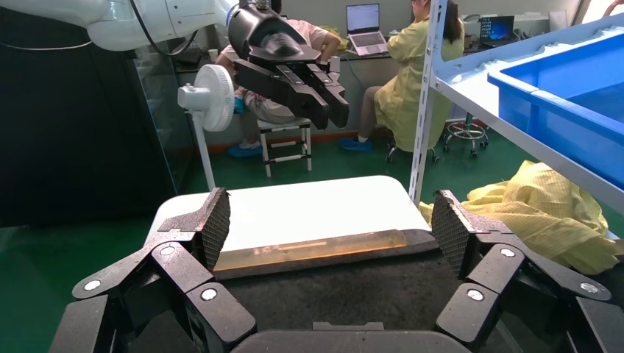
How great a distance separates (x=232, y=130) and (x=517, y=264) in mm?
2571

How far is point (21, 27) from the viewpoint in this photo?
1331 millimetres

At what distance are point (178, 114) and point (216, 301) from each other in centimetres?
237.2

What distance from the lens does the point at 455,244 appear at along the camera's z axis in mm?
125

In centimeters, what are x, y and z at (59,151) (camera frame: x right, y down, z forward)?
(-130.7, -14.5, 162.9)

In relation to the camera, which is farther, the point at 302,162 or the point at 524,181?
the point at 302,162

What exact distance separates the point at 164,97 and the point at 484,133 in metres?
2.34

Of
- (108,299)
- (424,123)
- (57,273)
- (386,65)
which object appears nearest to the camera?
(108,299)

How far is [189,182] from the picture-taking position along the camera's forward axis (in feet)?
7.33

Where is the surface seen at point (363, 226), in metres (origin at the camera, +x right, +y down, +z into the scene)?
(0.101, 0.095, 0.655)

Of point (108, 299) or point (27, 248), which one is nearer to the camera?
point (108, 299)

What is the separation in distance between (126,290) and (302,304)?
16.86 inches

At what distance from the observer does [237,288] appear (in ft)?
1.68

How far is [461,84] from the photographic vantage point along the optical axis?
56.7cm

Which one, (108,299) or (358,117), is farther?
(358,117)

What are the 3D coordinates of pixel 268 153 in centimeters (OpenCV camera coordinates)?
(-33.4, -19.8, 238.4)

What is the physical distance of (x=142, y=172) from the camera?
1748mm

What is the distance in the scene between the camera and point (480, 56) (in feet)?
2.02

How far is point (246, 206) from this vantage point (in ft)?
2.35

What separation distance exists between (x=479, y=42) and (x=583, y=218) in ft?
8.30

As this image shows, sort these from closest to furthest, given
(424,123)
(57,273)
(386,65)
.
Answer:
(424,123)
(57,273)
(386,65)

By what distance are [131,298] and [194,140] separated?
8.571 ft

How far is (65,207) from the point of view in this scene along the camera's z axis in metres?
1.81
